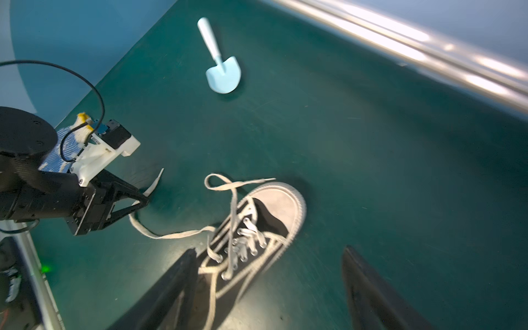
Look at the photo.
Horizontally, the sneaker located at x=252, y=239 is offset from the gripper to the left.
